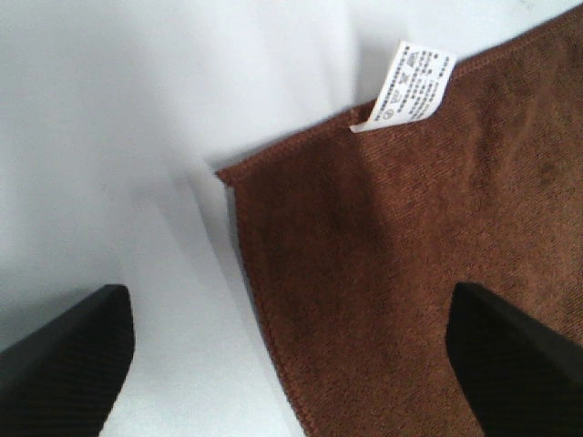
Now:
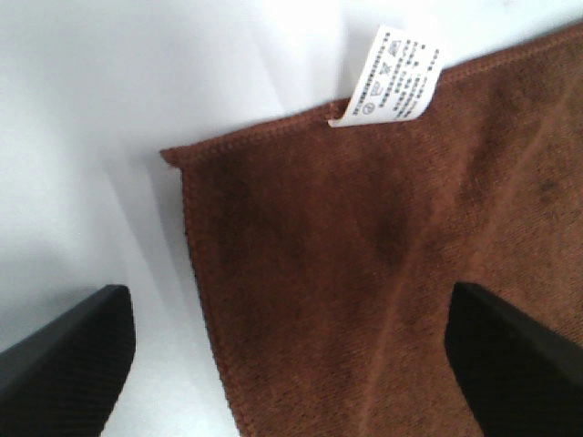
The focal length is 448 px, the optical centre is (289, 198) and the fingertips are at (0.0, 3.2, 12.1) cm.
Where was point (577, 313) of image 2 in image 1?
[579, 281]
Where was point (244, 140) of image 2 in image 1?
[280, 153]
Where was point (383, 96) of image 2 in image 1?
[401, 103]
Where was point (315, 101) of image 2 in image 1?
[335, 109]
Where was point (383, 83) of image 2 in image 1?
[402, 91]
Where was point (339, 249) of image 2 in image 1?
[369, 243]
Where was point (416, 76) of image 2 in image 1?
[429, 82]
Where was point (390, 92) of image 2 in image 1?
[407, 98]
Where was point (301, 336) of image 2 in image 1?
[343, 327]
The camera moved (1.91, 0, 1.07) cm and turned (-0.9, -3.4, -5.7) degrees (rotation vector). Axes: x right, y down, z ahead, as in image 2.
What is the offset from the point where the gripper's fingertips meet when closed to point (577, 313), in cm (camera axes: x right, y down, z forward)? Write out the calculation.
Same point in image 1: (579, 281)
Lens distortion: small
Corrected for the turn = (579, 281) rotated by (0.9, 3.4, 5.7) degrees = (607, 308)
Disparity in x = 607 − 577 = 30 px
Pixels from centre = 607 − 289 = 318 px
Depth = (focal length × move right − pixels from centre × move ahead) / disparity = (448 × 1.91 − 318 × 1.07) / 30 = (855.68 − 340.26) / 30 = 515.42 / 30 = 17.2 cm
Right of the camera ≈ 10.9 cm
Down from the camera ≈ 4.4 cm
Offset = (right, down, depth) − fingertips = (10.9, 4.4, 17.2) − (0.0, 3.2, 12.1) = (10.9, 1.2, 5.1) cm
Between the fingers? no
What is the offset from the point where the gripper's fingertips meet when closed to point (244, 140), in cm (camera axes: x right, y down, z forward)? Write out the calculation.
Same point in image 1: (280, 153)
Lens distortion: small
Corrected for the turn = (280, 153) rotated by (0.9, 3.4, 5.7) degrees = (311, 146)
Disparity in x = 311 − 244 = 67 px
Pixels from centre = 311 − 289 = 22 px
Depth = (focal length × move right − pixels from centre × move ahead) / disparity = (448 × 1.91 − 22 × 1.07) / 67 = (855.68 − 23.54) / 67 = 832.14 / 67 = 12.4 cm
Right of the camera = (x − centre x) × depth / focal length = (244 − 289) × 12.4 / 448 = -1.2 cm
Down from the camera = (y − centre y) × depth / focal length = (140 − 198) × 12.4 / 448 = -1.6 cm
Offset = (right, down, depth) − fingertips = (-1.2, -1.6, 12.4) − (0.0, 3.2, 12.1) = (-1.2, -4.8, 0.3) cm
Between the fingers? no
